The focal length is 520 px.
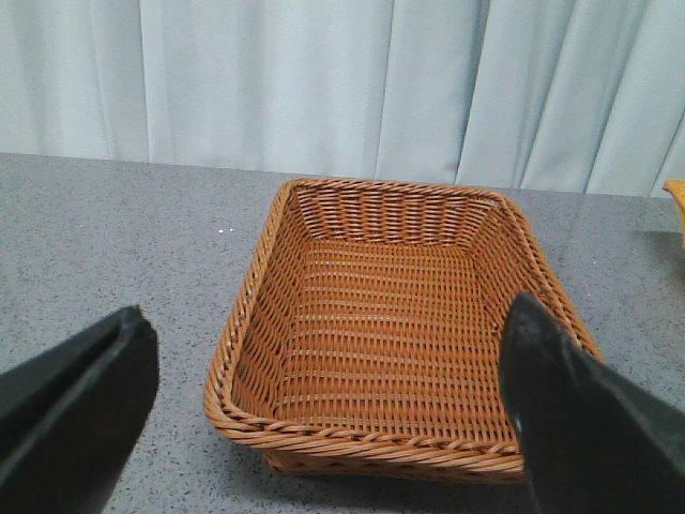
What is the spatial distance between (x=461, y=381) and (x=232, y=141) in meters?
0.470

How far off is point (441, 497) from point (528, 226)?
10.53 inches

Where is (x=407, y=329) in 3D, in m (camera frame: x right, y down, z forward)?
(0.053, 0.080, 0.437)

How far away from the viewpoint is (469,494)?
1.053 feet

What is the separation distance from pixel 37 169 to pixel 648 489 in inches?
30.11

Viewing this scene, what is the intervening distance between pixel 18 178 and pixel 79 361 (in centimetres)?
69.2

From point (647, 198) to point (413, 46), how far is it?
406 mm

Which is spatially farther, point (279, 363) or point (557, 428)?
point (279, 363)

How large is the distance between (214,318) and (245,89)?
35.1 cm

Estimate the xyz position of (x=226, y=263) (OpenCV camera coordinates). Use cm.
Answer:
(-11.7, 3.1, 52.3)

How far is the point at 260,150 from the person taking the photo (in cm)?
72.8

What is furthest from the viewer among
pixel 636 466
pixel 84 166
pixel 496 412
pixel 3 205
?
pixel 84 166

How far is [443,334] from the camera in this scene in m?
0.435

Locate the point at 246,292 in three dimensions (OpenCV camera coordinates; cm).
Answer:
(-6.9, 4.2, 37.4)

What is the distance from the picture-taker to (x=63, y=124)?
70.5cm

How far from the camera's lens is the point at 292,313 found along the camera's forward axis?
1.441 ft

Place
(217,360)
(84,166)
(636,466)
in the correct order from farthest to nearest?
(84,166) → (217,360) → (636,466)

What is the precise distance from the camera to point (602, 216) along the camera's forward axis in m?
0.690

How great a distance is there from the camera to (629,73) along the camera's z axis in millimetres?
677

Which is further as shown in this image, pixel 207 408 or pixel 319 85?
pixel 319 85

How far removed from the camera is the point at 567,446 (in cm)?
8.2

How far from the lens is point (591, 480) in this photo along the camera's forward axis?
0.077 metres

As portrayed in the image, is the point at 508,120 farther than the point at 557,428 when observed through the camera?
Yes
